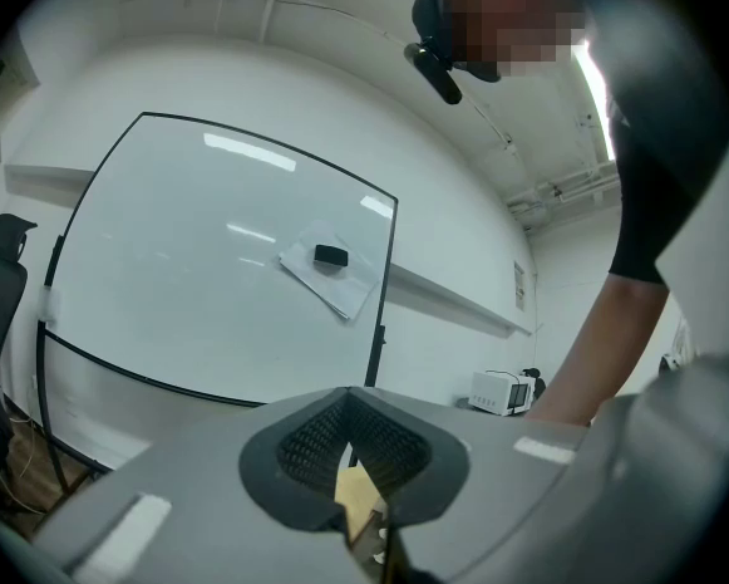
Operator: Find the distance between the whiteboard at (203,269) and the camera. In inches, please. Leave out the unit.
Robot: 17.1
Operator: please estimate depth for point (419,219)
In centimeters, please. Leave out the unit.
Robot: 114.5
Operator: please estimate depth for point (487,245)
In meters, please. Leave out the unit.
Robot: 1.618
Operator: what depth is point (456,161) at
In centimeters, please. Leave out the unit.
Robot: 161.5
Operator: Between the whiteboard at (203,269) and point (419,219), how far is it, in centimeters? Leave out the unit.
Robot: 114.4
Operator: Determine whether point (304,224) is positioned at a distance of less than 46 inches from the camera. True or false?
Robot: true
